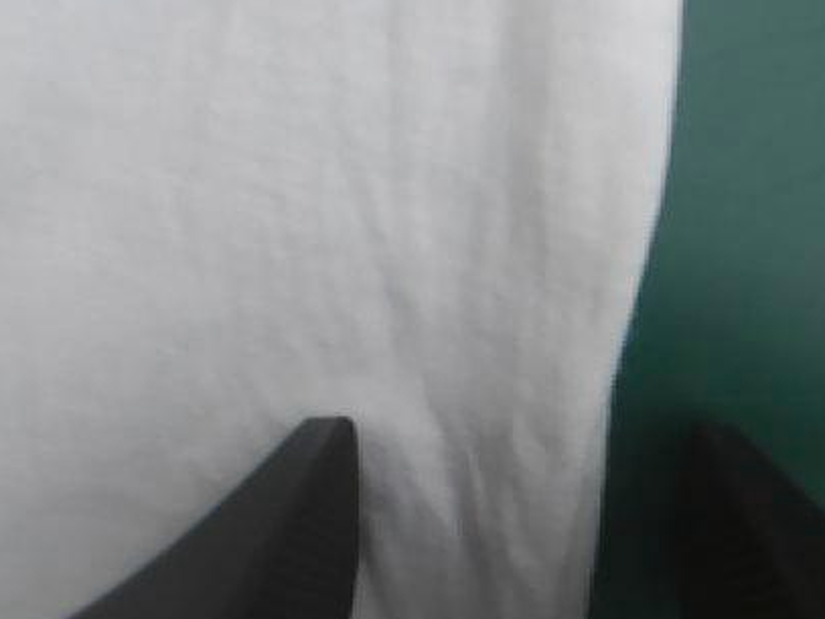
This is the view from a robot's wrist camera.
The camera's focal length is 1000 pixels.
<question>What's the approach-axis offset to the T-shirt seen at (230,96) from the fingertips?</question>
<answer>0.007m.</answer>
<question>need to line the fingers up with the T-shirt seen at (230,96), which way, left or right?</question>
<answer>Left.</answer>
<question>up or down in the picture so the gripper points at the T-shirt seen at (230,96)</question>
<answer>Up.</answer>
